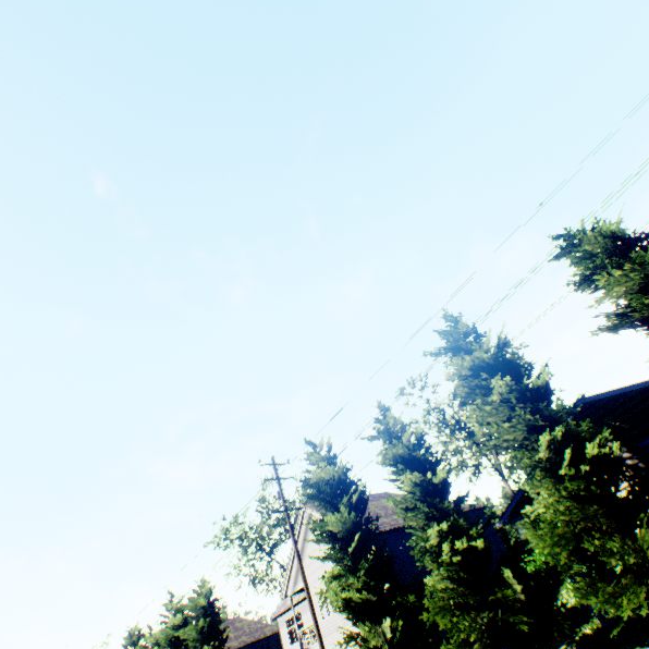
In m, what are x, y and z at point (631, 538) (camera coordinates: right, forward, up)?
(8.40, 9.51, -5.86)

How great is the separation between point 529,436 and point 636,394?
17.2 feet

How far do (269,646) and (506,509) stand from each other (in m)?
59.7

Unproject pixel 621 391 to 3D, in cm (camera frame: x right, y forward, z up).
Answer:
(1146, 1334, -260)

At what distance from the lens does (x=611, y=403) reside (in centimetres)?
1389

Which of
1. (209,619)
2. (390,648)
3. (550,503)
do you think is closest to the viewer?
(550,503)

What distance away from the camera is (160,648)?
104ft

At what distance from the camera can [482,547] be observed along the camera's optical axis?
12640 millimetres

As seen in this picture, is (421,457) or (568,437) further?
(421,457)

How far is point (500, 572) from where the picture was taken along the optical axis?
12.1 metres

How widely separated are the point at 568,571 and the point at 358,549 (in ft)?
30.4

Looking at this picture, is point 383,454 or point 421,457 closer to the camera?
point 421,457

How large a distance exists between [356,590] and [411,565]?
29.4ft

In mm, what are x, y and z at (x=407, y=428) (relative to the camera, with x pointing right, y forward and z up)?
(3859, 15981, -4786)

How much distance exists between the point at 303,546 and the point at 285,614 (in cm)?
1312

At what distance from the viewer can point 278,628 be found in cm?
5705

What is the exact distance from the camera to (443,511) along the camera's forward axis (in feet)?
46.0

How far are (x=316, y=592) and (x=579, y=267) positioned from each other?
18219mm

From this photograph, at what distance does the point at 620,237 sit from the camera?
1125 cm

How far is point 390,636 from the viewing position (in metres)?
14.2

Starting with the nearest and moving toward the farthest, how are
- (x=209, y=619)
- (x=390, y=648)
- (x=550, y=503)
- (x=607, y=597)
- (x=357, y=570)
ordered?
(x=607, y=597) → (x=550, y=503) → (x=390, y=648) → (x=357, y=570) → (x=209, y=619)

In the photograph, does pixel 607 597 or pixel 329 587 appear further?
pixel 329 587

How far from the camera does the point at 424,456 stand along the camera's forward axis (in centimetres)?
1474
